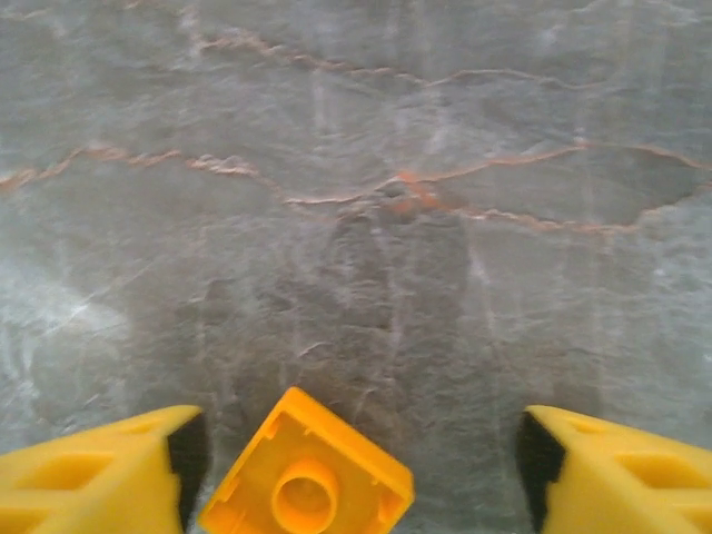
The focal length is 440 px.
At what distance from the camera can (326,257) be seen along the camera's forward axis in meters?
0.095

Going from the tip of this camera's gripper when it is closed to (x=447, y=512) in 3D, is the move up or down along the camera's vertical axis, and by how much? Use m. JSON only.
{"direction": "down", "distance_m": 0.020}

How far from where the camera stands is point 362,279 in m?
0.094

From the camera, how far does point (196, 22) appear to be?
0.094m

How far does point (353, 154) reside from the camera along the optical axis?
9.3 cm

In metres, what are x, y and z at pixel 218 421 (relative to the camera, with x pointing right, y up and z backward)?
(-0.032, -0.036, -0.099)

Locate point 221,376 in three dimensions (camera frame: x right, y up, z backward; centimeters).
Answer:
(-3.1, -2.6, -9.8)

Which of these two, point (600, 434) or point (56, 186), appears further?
point (56, 186)

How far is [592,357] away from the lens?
91 millimetres

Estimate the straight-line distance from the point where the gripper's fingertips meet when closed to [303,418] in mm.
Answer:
16

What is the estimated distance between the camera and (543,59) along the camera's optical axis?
0.088 meters

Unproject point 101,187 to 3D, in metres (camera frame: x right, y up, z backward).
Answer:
(-0.059, 0.017, -0.098)

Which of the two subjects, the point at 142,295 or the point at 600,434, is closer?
the point at 600,434

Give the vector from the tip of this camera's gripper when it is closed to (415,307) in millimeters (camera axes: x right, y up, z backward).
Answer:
(11, 26, 0)

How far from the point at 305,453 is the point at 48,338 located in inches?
2.66

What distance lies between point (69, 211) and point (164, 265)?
0.026 metres

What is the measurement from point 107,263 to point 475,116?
8.8 cm

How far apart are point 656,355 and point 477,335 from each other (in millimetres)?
37

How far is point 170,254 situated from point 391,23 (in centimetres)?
6.9

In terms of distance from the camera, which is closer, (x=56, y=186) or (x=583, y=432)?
(x=583, y=432)

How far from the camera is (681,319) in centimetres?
8.9

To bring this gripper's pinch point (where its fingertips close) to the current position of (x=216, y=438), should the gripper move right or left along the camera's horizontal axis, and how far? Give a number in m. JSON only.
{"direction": "left", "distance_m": 0.033}

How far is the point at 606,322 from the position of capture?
9.0 cm

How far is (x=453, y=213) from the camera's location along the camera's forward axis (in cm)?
9.2

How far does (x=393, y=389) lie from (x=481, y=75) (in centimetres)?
6.9
